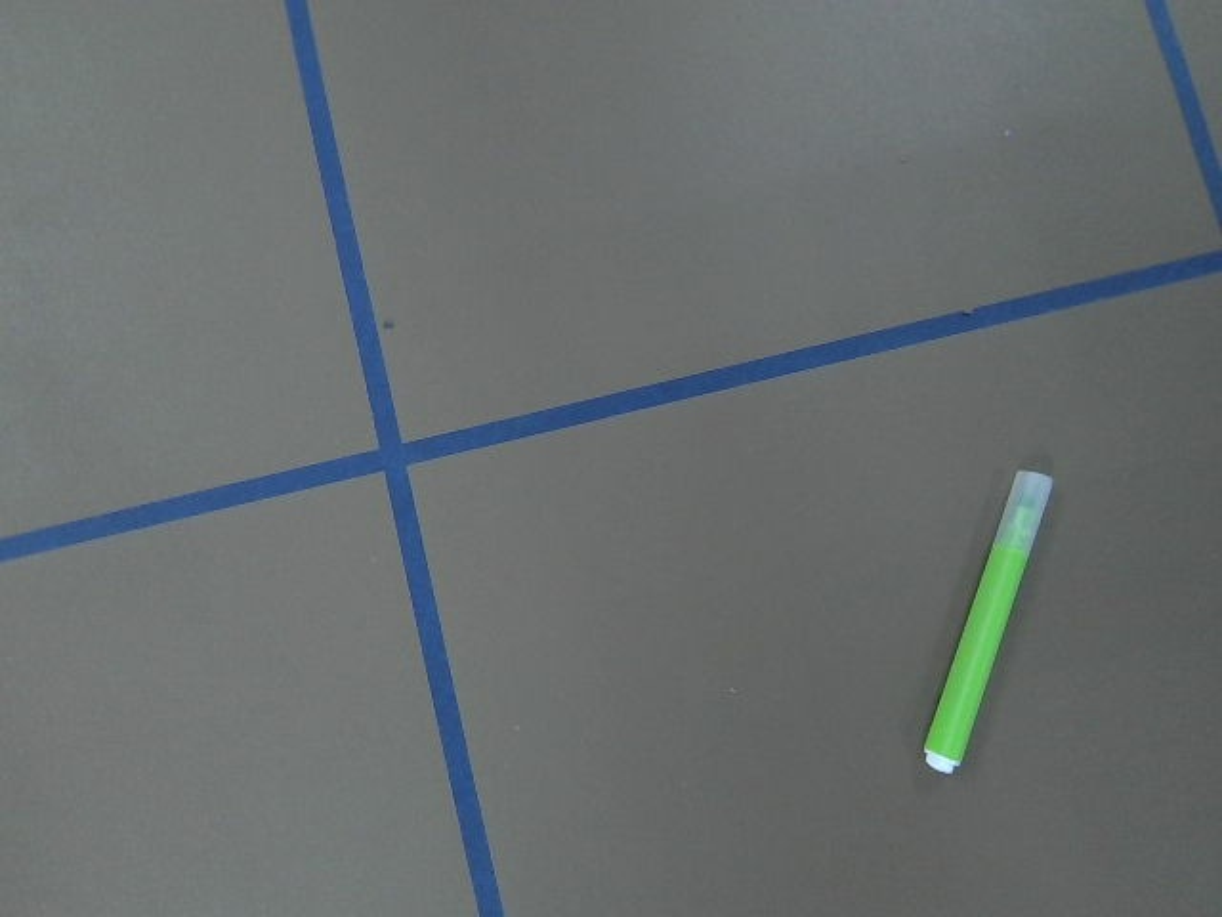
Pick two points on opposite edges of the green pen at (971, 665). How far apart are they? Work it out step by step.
True size ≈ 13.5 cm
Edge pixels: (937, 769), (1036, 472)
Size in pixels = √((1036 - 937)² + (769 - 472)²) = 313 px
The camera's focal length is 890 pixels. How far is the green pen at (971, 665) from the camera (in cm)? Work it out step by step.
Distance = focal length × true size / size in pixels = 890 × 13.5 / 313 = 38.4 cm
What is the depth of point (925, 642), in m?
0.392
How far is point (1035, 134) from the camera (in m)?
0.420
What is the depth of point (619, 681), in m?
0.387
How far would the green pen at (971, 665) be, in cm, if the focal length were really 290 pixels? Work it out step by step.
Distance = focal length × true size / size in pixels = 290 × 13.5 / 313 = 12.5 cm
